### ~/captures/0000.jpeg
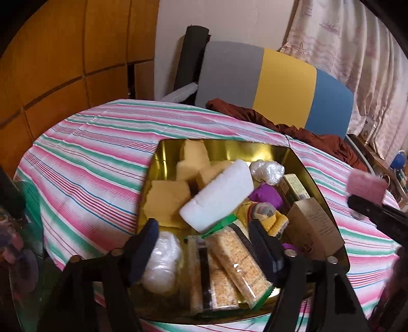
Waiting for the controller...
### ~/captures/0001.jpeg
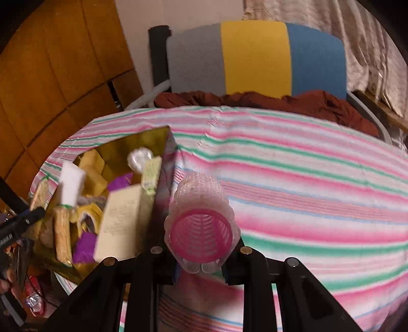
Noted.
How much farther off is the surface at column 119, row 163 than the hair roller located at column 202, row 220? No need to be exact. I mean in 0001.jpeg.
10 inches
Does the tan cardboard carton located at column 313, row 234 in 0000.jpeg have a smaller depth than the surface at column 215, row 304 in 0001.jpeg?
no
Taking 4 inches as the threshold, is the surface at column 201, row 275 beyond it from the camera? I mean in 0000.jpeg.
yes
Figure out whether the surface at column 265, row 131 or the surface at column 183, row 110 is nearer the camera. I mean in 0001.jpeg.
the surface at column 265, row 131
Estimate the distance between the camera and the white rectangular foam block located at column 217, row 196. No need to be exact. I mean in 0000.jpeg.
6 inches
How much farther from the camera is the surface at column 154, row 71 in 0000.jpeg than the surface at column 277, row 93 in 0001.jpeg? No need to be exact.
16 inches
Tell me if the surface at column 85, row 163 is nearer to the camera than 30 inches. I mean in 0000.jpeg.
yes
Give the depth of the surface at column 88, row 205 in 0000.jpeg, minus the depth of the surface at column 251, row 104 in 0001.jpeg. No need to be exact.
-7 inches
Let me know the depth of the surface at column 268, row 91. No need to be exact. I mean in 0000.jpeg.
32 inches
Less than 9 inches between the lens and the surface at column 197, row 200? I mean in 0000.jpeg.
yes
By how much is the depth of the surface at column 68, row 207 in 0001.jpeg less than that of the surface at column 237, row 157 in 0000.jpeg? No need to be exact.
5 inches
